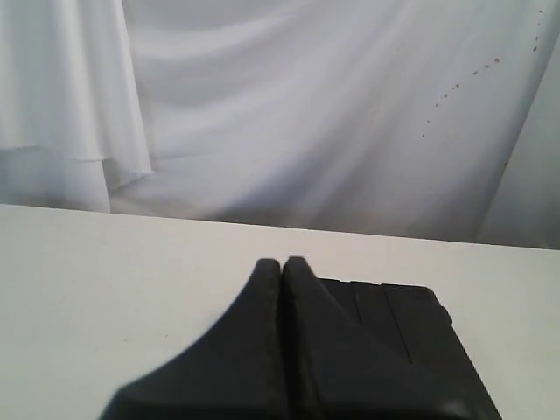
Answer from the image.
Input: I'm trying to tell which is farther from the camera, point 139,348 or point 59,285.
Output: point 59,285
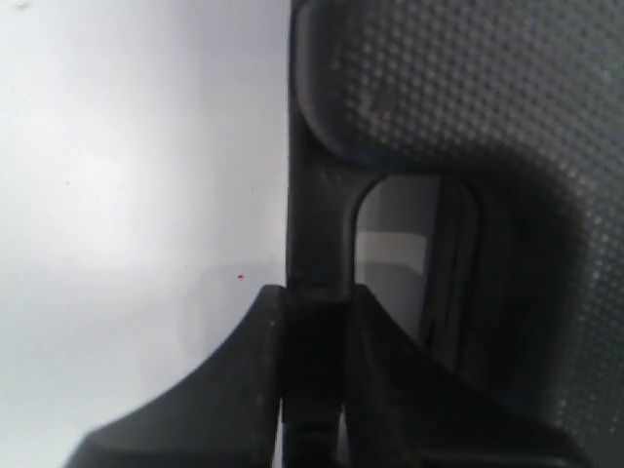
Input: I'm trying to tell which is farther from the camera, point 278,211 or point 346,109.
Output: point 278,211
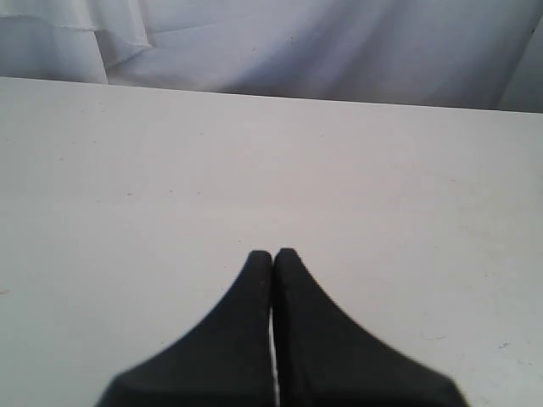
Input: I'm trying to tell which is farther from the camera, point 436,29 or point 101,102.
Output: point 436,29
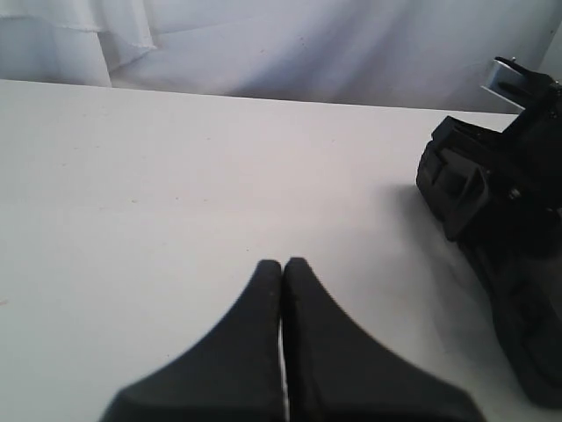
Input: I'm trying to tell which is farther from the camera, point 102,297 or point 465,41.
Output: point 465,41
